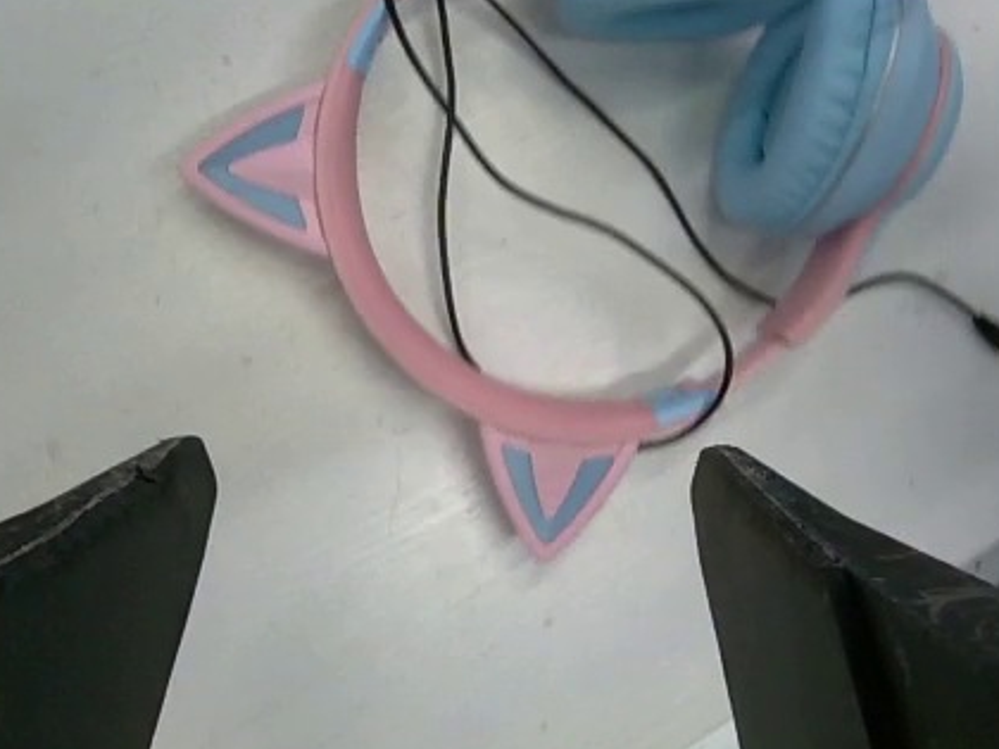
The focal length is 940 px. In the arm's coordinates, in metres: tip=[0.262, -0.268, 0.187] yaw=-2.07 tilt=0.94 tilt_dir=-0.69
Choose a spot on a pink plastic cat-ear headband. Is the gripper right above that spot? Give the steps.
Pink plastic cat-ear headband: at (279, 172)
Spot straight below the gripper: (345, 428)
Error right in the image ≈ -0.022 m
Error up in the image ≈ 0.082 m
Image right, in the arm's axes = (cos(yaw), sin(yaw)) = (cos(-2.07), sin(-2.07)) = (-0.479, -0.878)
Image up, in the arm's axes = (-sin(yaw), cos(yaw)) = (0.878, -0.479)
Move = error right × image right + error up × image up = -0.022 × (-0.479, -0.878) + 0.082 × (0.878, -0.479) = (0.083, -0.020) m
New position = tip + move = (0.262, -0.268) + (0.083, -0.020) = (0.345, -0.288) m
Length of the move = √(0.083² + (-0.020)²) = 0.085 m
Lined up (within 0.02 m)? 0.085 ≥ 0.02, so no
